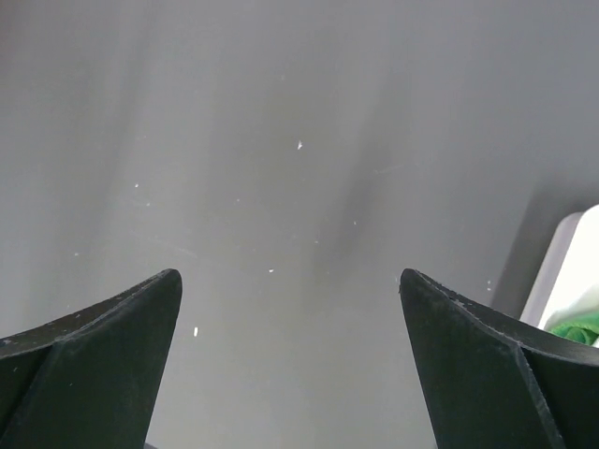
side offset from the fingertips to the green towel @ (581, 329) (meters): right 0.180
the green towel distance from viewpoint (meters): 0.226
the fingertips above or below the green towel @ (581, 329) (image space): above
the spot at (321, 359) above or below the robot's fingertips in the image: below
